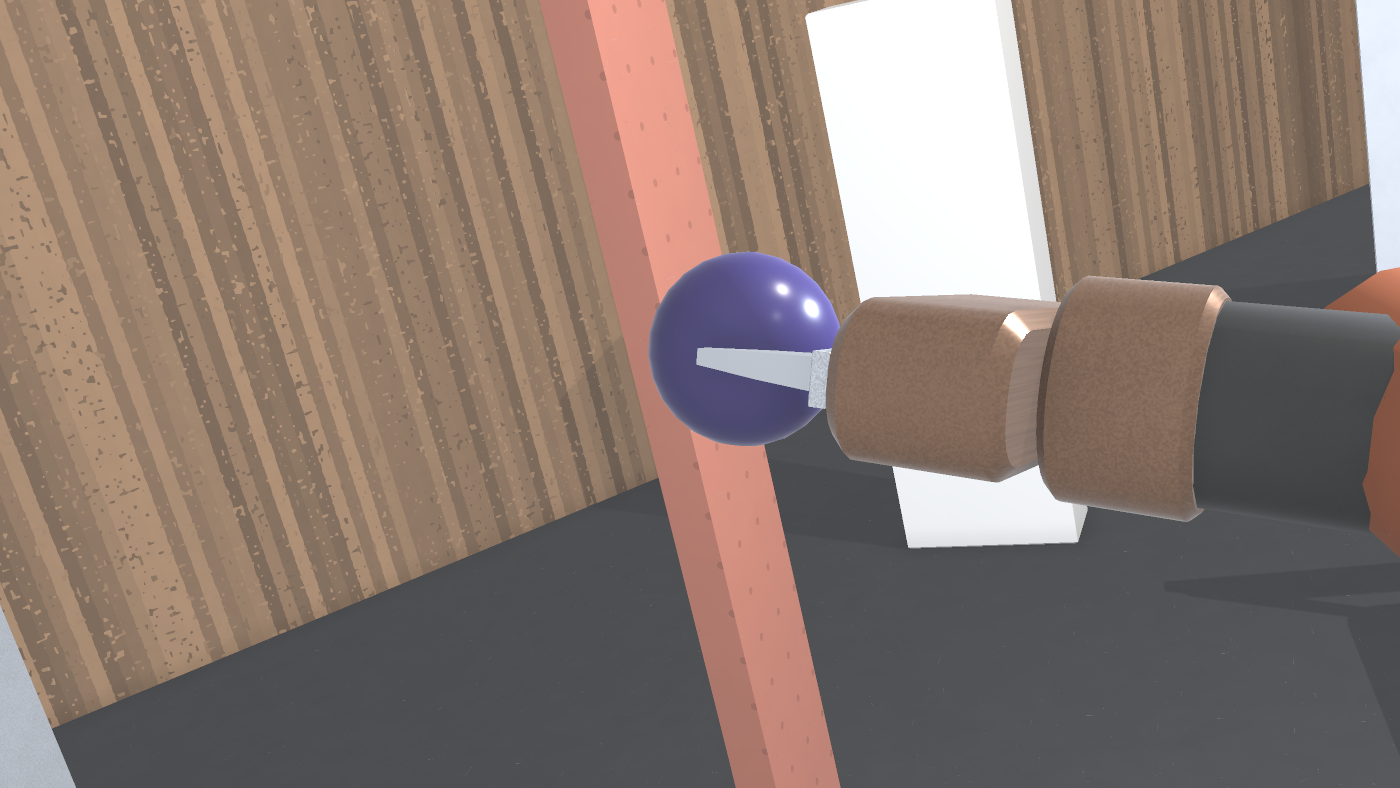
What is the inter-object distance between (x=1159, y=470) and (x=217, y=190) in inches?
96.70

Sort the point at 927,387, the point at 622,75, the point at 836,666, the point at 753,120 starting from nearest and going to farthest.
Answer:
the point at 927,387 → the point at 622,75 → the point at 836,666 → the point at 753,120

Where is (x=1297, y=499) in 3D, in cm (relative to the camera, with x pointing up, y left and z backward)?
(-2.8, -15.8, -35.0)

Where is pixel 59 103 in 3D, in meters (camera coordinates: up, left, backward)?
(0.525, 1.157, -2.387)

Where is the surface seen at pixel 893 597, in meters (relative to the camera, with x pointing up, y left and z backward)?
(-0.350, -0.333, -2.274)

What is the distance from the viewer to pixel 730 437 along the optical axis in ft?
1.450

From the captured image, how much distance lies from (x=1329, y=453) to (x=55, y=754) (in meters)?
1.192

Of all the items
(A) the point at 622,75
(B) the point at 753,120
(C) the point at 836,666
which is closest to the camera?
(A) the point at 622,75

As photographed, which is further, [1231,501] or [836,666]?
[836,666]

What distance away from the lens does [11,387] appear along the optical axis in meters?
2.416

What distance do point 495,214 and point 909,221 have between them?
0.997m

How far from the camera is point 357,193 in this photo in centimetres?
267.3

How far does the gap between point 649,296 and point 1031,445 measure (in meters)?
0.732

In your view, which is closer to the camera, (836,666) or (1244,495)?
(1244,495)

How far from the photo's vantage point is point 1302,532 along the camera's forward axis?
7.119ft

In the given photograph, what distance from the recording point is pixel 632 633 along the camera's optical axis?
7.764 feet

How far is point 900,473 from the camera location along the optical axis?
239.2 cm

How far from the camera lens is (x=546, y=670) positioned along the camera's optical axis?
2304 mm

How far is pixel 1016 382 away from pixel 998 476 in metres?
0.027

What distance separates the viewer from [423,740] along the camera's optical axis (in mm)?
2166

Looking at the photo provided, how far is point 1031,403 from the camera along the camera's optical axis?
36.9 centimetres

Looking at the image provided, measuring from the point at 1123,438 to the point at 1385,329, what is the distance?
0.071 m
